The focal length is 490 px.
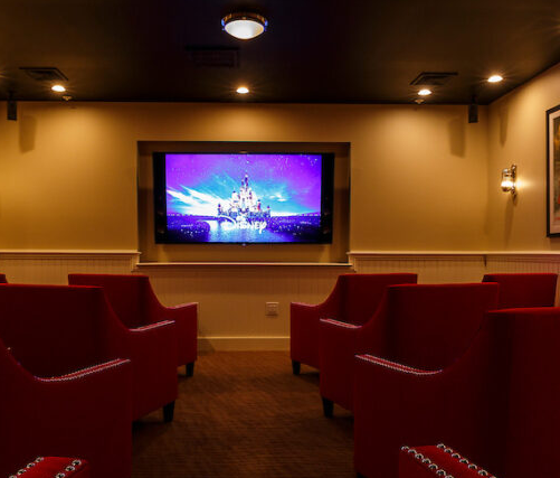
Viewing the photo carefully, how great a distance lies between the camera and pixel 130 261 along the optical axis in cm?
563

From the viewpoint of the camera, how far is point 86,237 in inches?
223

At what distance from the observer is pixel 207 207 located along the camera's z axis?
5819mm

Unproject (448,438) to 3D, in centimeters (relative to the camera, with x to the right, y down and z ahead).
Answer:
(54, 65, 162)

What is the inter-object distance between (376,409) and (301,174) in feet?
13.9

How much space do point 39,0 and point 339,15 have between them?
7.13 feet

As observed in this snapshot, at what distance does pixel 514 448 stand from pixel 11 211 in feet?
18.6

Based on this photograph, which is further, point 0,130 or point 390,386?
point 0,130

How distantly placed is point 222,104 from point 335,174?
5.30 feet

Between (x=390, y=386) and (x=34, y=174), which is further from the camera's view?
(x=34, y=174)

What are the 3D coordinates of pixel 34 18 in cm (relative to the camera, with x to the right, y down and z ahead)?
(-187, -166, 363)

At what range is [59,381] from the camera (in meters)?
1.64

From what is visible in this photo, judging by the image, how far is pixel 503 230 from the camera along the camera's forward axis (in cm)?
576

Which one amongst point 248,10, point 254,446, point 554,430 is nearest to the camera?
point 554,430

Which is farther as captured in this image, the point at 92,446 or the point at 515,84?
the point at 515,84

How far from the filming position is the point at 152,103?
19.0 ft

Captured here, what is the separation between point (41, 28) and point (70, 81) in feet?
4.03

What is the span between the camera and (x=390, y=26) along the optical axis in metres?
4.01

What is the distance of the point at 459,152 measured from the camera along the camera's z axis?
20.0ft

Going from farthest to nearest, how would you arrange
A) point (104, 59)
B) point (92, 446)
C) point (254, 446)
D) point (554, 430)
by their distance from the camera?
point (104, 59) → point (254, 446) → point (92, 446) → point (554, 430)

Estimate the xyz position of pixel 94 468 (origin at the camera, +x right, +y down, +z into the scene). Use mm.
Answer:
(-693, 854, 1741)

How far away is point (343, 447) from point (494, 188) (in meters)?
4.25

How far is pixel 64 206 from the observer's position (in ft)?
18.5
